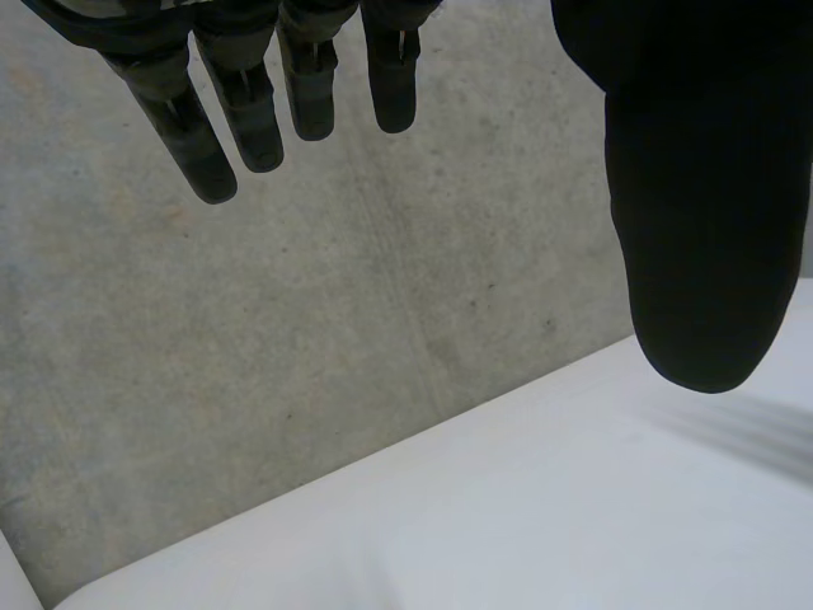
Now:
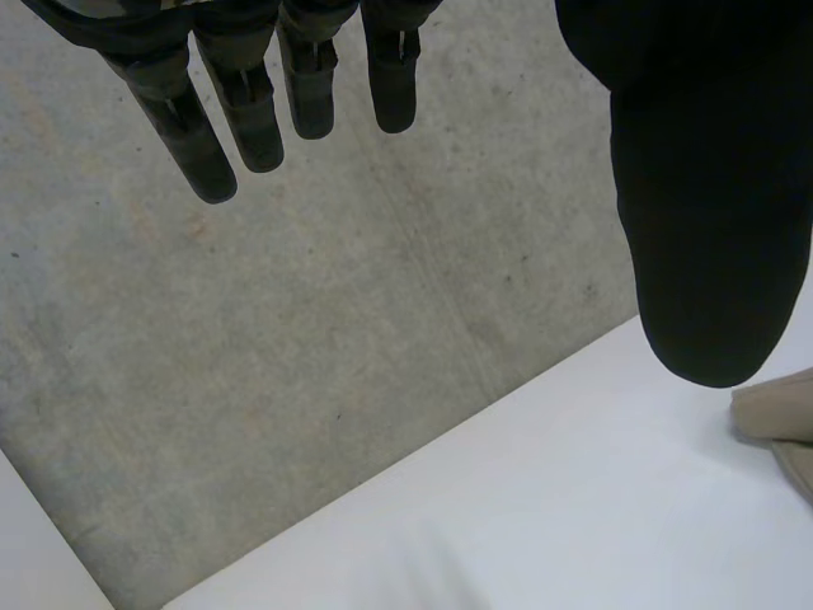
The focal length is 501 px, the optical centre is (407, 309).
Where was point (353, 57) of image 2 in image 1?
[352, 68]
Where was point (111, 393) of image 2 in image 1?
[61, 363]
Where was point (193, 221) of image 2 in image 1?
[171, 204]
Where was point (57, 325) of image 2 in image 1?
[15, 289]
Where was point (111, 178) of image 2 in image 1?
[93, 150]
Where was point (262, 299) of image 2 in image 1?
[229, 290]
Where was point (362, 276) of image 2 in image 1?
[332, 281]
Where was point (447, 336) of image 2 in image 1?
[407, 350]
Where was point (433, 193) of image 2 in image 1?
[412, 211]
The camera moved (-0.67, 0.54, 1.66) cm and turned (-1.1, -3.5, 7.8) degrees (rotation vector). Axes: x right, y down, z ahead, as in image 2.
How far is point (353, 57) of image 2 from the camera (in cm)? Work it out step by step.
Same point in image 1: (352, 68)
Lens distortion: small
Corrected for the turn = (352, 68) rotated by (1.1, 3.5, -7.8) degrees = (349, 65)
Parallax in y = 65 − 57 = 8 px, too small to triangulate
Depth by eye ≈ 66.0 cm
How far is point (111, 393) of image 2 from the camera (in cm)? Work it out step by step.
Same point in image 1: (61, 363)
Lens distortion: small
Corrected for the turn = (61, 363) rotated by (1.1, 3.5, -7.8) degrees = (114, 394)
Parallax in x = 114 − 111 = 3 px, too small to triangulate
Depth by eye ≈ 61.4 cm
